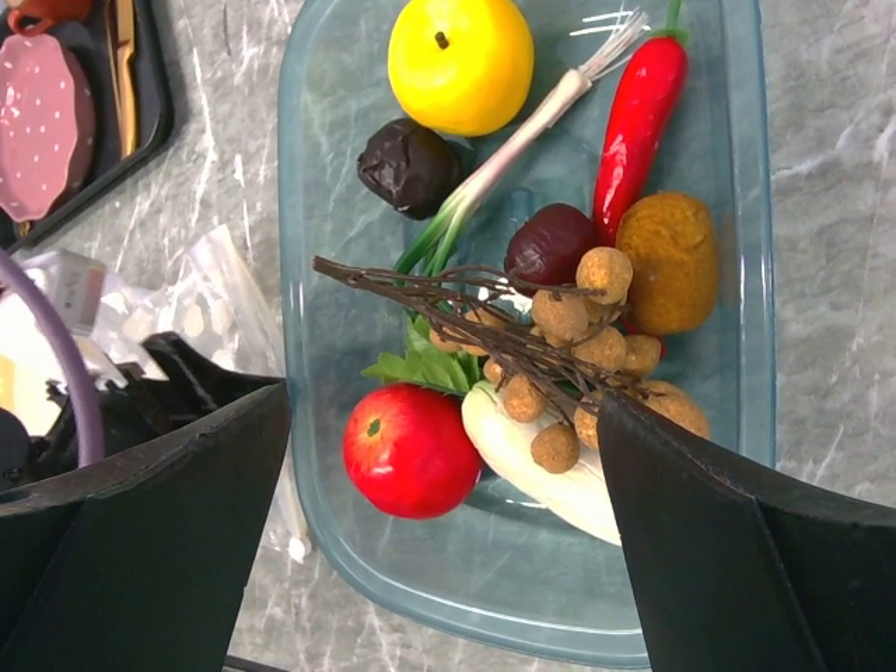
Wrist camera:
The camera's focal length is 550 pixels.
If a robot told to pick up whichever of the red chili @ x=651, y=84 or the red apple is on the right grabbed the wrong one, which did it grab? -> The red apple.
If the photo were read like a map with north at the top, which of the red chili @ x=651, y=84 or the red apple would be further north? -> The red chili.
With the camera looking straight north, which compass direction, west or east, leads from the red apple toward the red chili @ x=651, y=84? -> East.
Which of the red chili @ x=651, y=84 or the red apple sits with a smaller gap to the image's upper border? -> The red chili.
